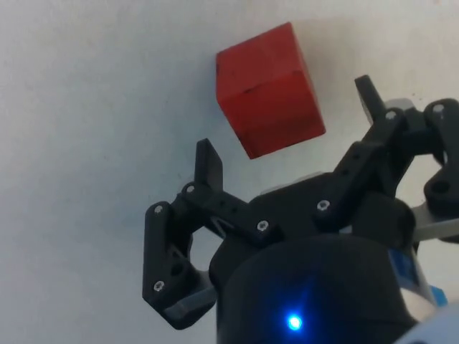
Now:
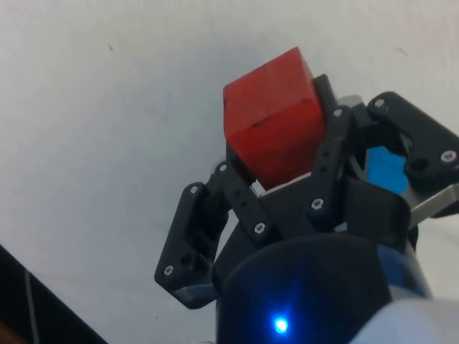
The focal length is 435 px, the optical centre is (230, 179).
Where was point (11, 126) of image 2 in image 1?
[46, 280]
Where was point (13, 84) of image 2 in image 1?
[56, 253]
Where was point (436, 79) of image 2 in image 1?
out of view
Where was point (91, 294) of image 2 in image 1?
out of view
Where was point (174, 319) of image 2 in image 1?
out of view
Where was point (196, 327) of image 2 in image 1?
out of view
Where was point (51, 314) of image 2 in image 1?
out of view
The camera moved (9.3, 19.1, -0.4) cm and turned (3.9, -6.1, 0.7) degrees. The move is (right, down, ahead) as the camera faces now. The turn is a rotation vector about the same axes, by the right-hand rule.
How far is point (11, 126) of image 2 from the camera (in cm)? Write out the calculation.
Match in image 1: (46, 280)
Lens distortion: small
Corrected for the turn = (46, 280) rotated by (-3.9, 6.1, -0.7) degrees = (97, 309)
Shift in y = 309 - 126 = 183 px
Pixels from centre = 309 - 179 = 130 px
Depth = (focal length × move down - pixels from centre × move ahead) / shift = (435 × 19.1 - 130 × (-0.4)) / 183 = (8308.5 - (-52)) / 183 = 8360.5 / 183 = 45.7 cm
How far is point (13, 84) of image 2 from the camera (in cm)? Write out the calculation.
Match in image 1: (56, 253)
Lens distortion: small
Corrected for the turn = (56, 253) rotated by (-3.9, 6.1, -0.7) degrees = (107, 282)
Shift in y = 282 - 84 = 198 px
Pixels from centre = 282 - 179 = 103 px
Depth = (focal length × move down - pixels from centre × move ahead) / shift = (435 × 19.1 - 103 × (-0.4)) / 198 = (8308.5 - (-41.2)) / 198 = 8349.7 / 198 = 42.2 cm
